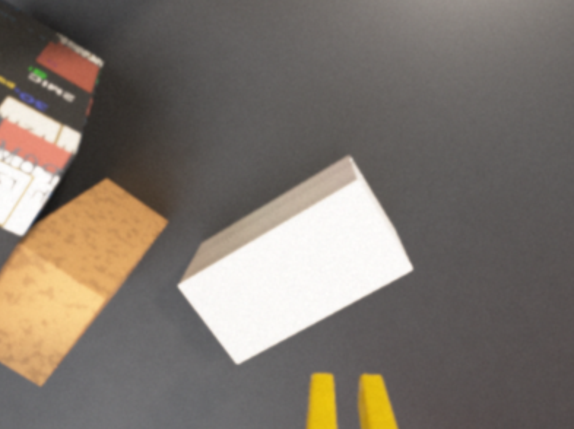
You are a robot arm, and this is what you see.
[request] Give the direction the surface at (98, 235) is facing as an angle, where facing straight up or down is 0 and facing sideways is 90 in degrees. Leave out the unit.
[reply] 90
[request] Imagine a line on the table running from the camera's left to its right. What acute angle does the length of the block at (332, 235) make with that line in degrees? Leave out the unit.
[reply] 32
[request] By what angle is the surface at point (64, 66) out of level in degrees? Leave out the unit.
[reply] 90
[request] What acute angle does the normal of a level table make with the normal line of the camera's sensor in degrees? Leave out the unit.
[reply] 19
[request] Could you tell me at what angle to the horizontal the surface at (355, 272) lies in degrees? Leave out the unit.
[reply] 0
